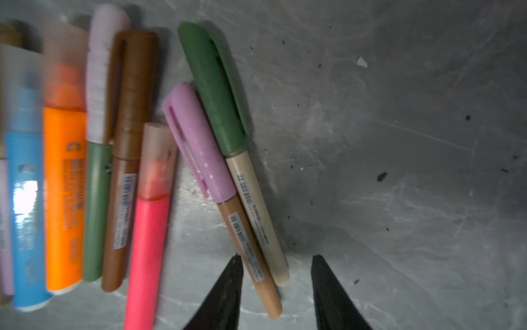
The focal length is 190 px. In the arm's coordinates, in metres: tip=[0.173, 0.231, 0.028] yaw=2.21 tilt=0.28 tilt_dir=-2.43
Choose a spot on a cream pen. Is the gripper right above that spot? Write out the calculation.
Cream pen: at (257, 205)
Where the gripper would land: (273, 248)
Gap right in the picture ~ -0.009 m
Gap up in the picture ~ 0.024 m
Picture right, in the arm's axes = (cos(yaw), sin(yaw)) = (cos(2.21), sin(2.21)) = (-0.597, 0.803)
Picture up, in the arm's axes = (-sin(yaw), cos(yaw)) = (-0.803, -0.597)
Move = gap right * picture right + gap up * picture up = -0.009 * (-0.597, 0.803) + 0.024 * (-0.803, -0.597) = (-0.014, -0.022) m
New position = tip + move = (0.173, 0.231) + (-0.014, -0.022) = (0.159, 0.209) m
Distance to move = sqrt((-0.014)**2 + (-0.022)**2) = 0.026 m
Lined up (within 0.02 m)? 0.026 >= 0.02, so no
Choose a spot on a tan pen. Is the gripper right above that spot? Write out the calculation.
Tan pen: at (242, 234)
Where the gripper would land: (273, 248)
Gap right in the picture ~ -0.017 m
Gap up in the picture ~ 0.010 m
Picture right, in the arm's axes = (cos(yaw), sin(yaw)) = (cos(2.21), sin(2.21)) = (-0.597, 0.803)
Picture up, in the arm's axes = (-sin(yaw), cos(yaw)) = (-0.803, -0.597)
Move = gap right * picture right + gap up * picture up = -0.017 * (-0.597, 0.803) + 0.010 * (-0.803, -0.597) = (0.002, -0.020) m
New position = tip + move = (0.173, 0.231) + (0.002, -0.020) = (0.175, 0.211) m
Distance to move = sqrt(0.002**2 + (-0.020)**2) = 0.02010 m
Lined up (within 0.02 m)? 0.02010 >= 0.02, so no
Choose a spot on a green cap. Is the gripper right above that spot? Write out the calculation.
Green cap: at (213, 85)
Where the gripper would land: (273, 248)
Gap right in the picture ~ -0.029 m
Gap up in the picture ~ 0.082 m
Picture right, in the arm's axes = (cos(yaw), sin(yaw)) = (cos(2.21), sin(2.21)) = (-0.597, 0.803)
Picture up, in the arm's axes = (-sin(yaw), cos(yaw)) = (-0.803, -0.597)
Move = gap right * picture right + gap up * picture up = -0.029 * (-0.597, 0.803) + 0.082 * (-0.803, -0.597) = (-0.049, -0.072) m
New position = tip + move = (0.173, 0.231) + (-0.049, -0.072) = (0.124, 0.159) m
Distance to move = sqrt((-0.049)**2 + (-0.072)**2) = 0.087 m
Lined up (within 0.02 m)? 0.087 >= 0.02, so no
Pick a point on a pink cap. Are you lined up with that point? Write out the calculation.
Pink cap: at (199, 143)
Where the gripper would land: (273, 248)
Gap right in the picture ~ -0.036 m
Gap up in the picture ~ 0.057 m
Picture right, in the arm's axes = (cos(yaw), sin(yaw)) = (cos(2.21), sin(2.21)) = (-0.597, 0.803)
Picture up, in the arm's axes = (-sin(yaw), cos(yaw)) = (-0.803, -0.597)
Move = gap right * picture right + gap up * picture up = -0.036 * (-0.597, 0.803) + 0.057 * (-0.803, -0.597) = (-0.024, -0.063) m
New position = tip + move = (0.173, 0.231) + (-0.024, -0.063) = (0.149, 0.168) m
Distance to move = sqrt((-0.024)**2 + (-0.063)**2) = 0.067 m
Lined up (within 0.02 m)? 0.067 >= 0.02, so no
